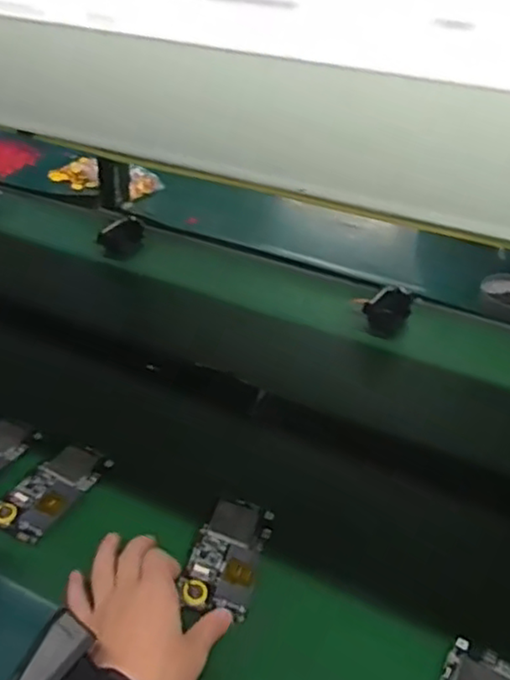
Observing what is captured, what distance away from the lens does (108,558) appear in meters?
0.563

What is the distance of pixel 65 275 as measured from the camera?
1.281 metres

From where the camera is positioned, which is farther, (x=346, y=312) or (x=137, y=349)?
(x=137, y=349)

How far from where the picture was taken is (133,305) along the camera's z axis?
1.374 metres

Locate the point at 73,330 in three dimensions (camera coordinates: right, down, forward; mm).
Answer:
(-372, -19, 1349)

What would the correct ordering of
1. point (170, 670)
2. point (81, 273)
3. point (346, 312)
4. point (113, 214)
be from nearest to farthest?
point (170, 670), point (346, 312), point (113, 214), point (81, 273)

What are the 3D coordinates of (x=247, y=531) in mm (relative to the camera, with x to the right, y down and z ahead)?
(-7, 180, 630)

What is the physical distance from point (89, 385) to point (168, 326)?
20.9 centimetres

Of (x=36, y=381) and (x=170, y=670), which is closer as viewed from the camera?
(x=170, y=670)

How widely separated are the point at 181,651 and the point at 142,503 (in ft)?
0.605

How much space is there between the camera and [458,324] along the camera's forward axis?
95.3cm

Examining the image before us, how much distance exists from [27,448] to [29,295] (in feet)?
2.028

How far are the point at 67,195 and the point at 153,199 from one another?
0.163 metres

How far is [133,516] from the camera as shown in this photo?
2.077 ft

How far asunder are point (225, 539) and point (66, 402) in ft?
2.811

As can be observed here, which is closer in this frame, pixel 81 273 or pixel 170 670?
pixel 170 670

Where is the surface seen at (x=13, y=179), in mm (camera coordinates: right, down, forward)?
(-463, -309, 1254)

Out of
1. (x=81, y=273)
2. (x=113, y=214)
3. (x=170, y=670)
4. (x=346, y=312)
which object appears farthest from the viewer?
(x=81, y=273)

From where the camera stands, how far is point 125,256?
3.430ft

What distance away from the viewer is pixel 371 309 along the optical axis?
91.3 centimetres

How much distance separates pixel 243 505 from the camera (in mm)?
659

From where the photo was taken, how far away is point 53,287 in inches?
50.18

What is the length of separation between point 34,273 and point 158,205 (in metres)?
0.269
